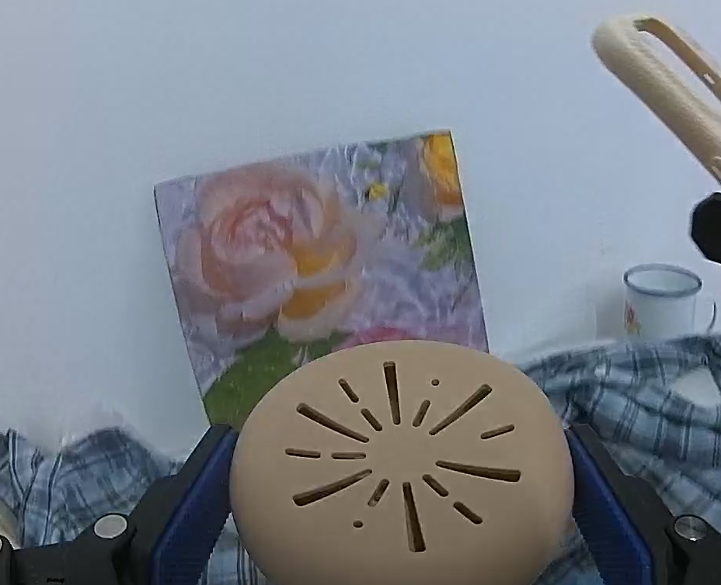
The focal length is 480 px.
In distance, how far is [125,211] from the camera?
16.70 inches

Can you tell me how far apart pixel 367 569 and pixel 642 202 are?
2.250ft

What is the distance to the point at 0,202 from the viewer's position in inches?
14.97

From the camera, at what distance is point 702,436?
0.355m

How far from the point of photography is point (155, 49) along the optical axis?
15.24 inches

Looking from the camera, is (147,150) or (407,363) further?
(147,150)

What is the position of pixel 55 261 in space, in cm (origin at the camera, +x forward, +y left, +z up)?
(41.5, 31.1, 3.2)

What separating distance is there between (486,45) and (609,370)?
15.14 inches

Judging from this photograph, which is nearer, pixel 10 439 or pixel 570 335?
pixel 10 439

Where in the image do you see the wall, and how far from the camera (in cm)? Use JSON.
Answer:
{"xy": [324, 11], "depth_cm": 41.9}

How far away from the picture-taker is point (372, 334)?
0.467m

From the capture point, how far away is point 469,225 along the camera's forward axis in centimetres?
53.3

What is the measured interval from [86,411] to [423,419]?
0.493 m

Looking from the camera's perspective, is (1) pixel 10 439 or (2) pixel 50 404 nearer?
(1) pixel 10 439

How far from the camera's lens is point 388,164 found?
1.497 ft

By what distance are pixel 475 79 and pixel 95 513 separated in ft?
1.885

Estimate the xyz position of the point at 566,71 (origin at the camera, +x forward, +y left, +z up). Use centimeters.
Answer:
(50.7, -24.8, 27.6)

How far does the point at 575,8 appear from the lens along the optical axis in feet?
1.588
